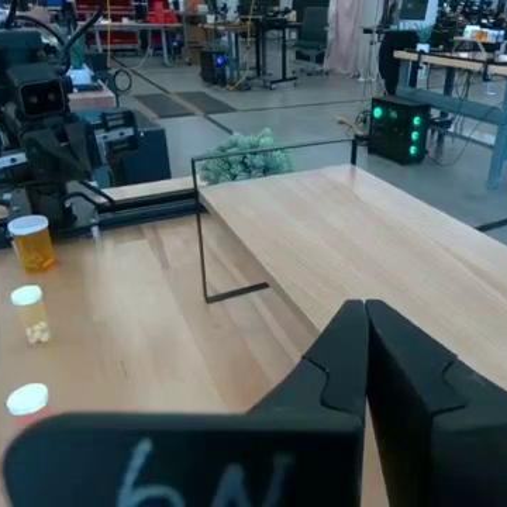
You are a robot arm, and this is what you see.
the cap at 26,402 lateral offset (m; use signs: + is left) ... 0.231
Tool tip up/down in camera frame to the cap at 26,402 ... down
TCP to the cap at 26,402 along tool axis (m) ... 0.181
